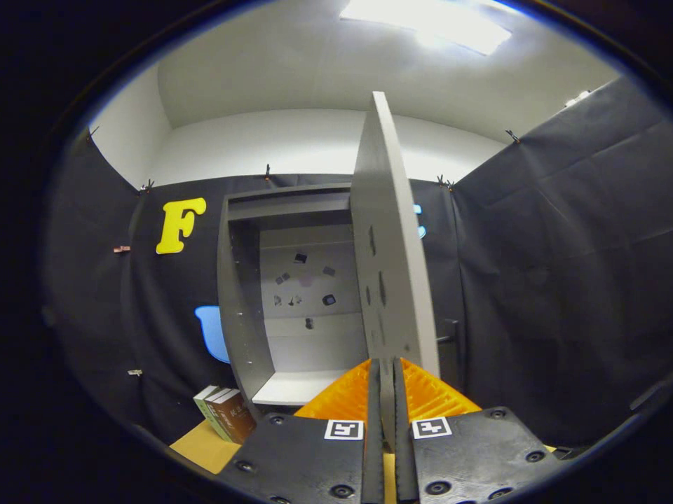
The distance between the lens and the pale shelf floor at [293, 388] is 53 centimeters.
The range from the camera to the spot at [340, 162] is 122 centimeters.
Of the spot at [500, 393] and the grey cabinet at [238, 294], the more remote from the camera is the spot at [500, 393].
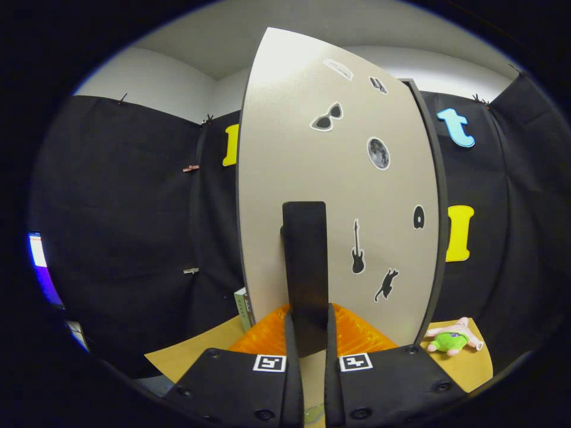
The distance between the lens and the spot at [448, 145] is 65 centimeters.
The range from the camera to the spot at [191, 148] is 111 centimeters.
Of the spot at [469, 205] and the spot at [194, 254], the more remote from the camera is the spot at [194, 254].
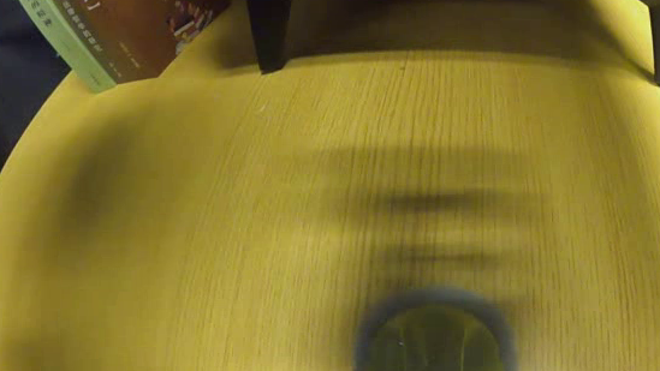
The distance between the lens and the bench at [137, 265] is 17 centimeters.
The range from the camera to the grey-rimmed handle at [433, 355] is 12 centimeters.
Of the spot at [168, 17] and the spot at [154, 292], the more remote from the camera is the spot at [168, 17].
